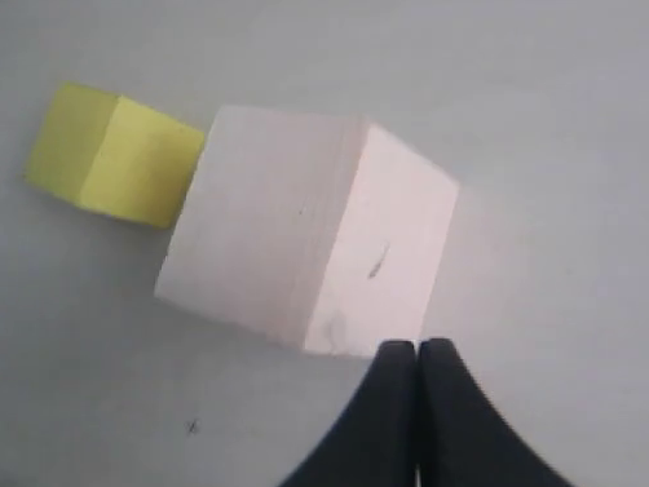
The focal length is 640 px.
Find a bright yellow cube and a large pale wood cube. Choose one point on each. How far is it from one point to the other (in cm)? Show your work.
Bright yellow cube: pixel (110, 156), depth ~ 34.0 cm
Large pale wood cube: pixel (312, 229), depth ~ 22.4 cm
Gap across the image ~ 12.9 cm
Depth gap = 34.0 - 22.4 = 11.6 cm
Straight-line distance = sqrt(gap across the image**2 + depth gap**2) = sqrt(12.9**2 + 11.6**2) = 17.3 cm
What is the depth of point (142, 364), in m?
0.362
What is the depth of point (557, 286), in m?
0.258
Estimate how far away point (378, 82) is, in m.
0.329
